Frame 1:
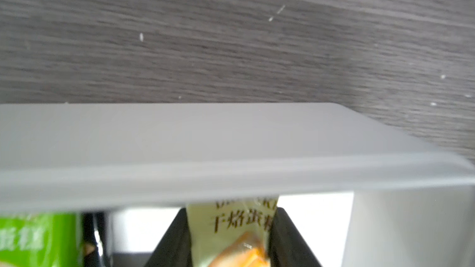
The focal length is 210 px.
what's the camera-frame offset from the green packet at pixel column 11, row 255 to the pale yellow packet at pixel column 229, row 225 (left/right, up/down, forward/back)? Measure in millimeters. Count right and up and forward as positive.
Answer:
+66, +3, +10
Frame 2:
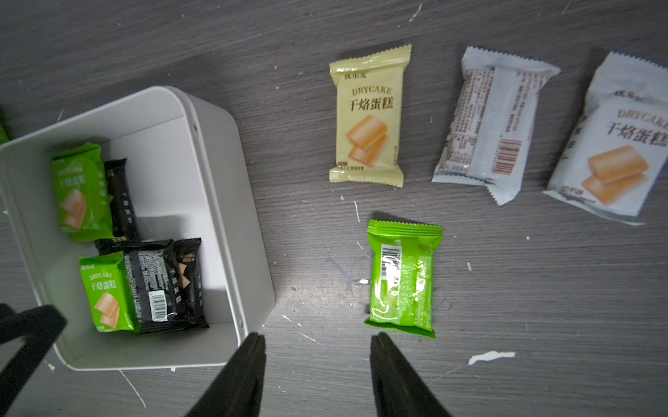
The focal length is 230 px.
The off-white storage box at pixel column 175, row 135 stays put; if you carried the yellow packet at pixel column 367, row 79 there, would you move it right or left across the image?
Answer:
left
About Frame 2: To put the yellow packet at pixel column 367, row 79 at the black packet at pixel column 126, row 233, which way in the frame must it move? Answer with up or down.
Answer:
down
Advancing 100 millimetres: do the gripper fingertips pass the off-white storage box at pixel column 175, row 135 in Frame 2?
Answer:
Nope
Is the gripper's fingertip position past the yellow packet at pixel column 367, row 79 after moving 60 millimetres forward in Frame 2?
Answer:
Nope
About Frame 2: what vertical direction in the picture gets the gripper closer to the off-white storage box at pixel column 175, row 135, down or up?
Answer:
up
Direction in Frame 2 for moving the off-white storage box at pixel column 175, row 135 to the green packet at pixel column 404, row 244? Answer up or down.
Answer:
down
